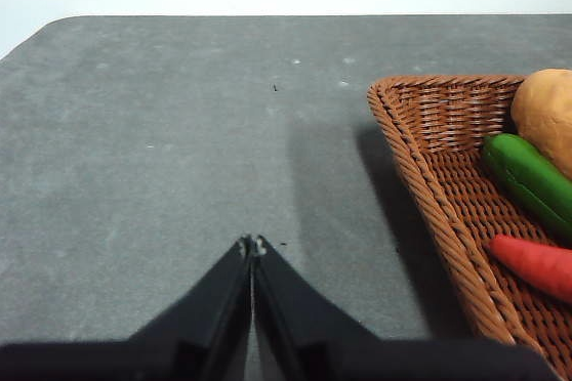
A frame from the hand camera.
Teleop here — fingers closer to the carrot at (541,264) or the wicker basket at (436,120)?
the carrot
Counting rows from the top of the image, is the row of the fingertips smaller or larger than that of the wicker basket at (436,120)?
larger
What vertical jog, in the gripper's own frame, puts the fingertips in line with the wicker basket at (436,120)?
down by 1.3 inches
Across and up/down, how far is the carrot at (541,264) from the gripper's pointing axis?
right by 5.9 inches / down by 2.6 inches
